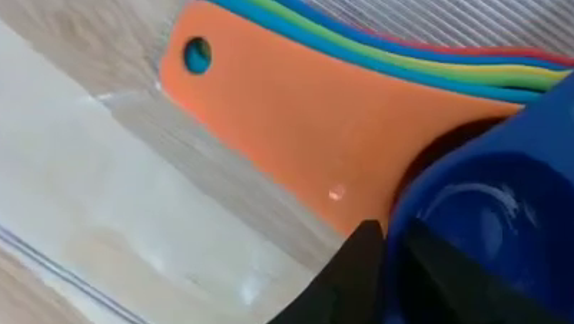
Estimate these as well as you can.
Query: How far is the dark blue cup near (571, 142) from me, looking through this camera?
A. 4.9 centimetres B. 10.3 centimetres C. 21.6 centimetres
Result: B.
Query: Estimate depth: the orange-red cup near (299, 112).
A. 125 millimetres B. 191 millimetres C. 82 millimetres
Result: A.
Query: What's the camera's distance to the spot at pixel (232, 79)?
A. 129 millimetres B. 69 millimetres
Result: A.
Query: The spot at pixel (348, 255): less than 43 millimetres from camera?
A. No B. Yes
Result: A.
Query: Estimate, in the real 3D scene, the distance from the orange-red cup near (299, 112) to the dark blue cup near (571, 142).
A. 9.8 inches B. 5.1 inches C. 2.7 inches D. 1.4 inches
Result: C.
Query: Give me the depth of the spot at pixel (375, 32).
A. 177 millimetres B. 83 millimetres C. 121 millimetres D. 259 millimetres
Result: A.
